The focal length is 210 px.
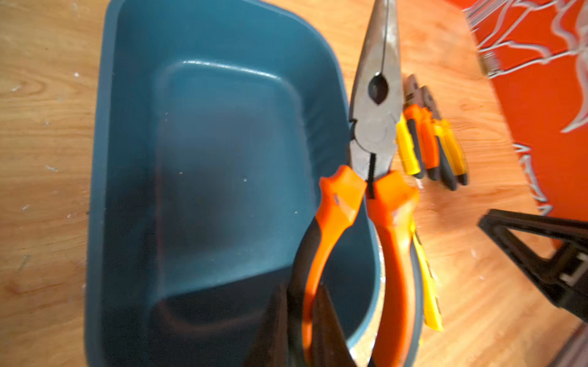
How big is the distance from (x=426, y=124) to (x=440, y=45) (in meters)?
0.263

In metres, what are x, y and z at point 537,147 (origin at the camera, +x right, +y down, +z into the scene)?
(0.589, -0.071, 0.498)

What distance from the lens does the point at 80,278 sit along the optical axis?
0.432ft

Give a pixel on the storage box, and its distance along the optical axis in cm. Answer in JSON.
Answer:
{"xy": [98, 159], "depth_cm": 10.1}

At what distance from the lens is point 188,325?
148 millimetres

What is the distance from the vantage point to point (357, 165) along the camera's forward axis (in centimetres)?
8.3

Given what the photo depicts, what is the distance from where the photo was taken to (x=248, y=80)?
217mm

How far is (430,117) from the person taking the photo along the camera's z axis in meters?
0.321

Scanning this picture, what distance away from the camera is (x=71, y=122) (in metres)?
0.149

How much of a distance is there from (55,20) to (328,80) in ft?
0.738

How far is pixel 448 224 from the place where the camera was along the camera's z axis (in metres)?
0.305

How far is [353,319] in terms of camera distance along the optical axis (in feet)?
0.485

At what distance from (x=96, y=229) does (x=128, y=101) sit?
0.080 metres

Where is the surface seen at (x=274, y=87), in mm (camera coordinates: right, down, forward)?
(-24, -96, 230)

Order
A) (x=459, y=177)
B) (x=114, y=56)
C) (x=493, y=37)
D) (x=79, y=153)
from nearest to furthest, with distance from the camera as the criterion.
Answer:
(x=114, y=56)
(x=79, y=153)
(x=459, y=177)
(x=493, y=37)

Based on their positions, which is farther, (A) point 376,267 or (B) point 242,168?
(B) point 242,168

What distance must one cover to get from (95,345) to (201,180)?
0.359ft

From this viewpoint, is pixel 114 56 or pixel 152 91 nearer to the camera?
pixel 114 56

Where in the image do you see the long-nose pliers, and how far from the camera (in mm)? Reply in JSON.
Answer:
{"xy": [375, 133], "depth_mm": 82}
